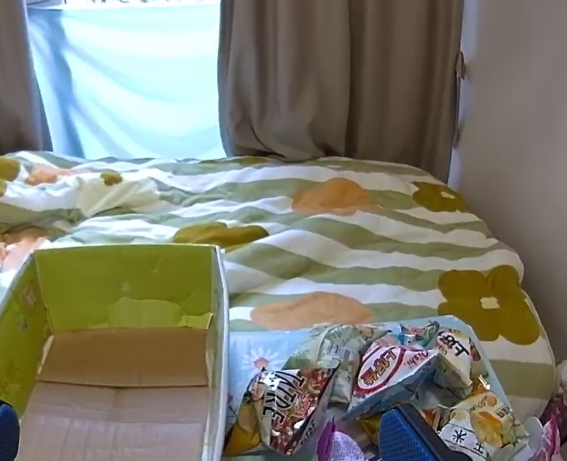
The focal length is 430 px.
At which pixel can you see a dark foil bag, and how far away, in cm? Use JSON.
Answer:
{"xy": [283, 405], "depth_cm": 39.4}

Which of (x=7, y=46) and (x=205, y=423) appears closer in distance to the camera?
(x=205, y=423)

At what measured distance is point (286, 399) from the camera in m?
0.40

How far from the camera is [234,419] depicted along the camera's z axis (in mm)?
444

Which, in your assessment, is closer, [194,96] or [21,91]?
[21,91]

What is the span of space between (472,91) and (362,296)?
40.11 inches

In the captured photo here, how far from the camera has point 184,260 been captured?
1.734ft

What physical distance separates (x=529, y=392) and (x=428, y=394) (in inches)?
17.30

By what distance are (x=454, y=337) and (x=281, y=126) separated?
1.10 metres

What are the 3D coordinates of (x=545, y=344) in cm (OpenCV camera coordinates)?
(61.0, 22.9, 81.5)

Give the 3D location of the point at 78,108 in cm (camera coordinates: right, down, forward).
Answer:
(-81.5, -52.6, 157.0)

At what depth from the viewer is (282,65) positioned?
135.6cm

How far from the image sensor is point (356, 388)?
0.42m

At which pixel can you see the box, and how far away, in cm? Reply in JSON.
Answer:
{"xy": [120, 384], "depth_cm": 46.4}

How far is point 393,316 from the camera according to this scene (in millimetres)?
885

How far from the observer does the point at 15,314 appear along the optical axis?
0.42 meters

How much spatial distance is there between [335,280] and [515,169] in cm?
76.8

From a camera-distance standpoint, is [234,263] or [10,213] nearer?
[234,263]

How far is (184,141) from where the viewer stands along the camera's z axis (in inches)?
66.62
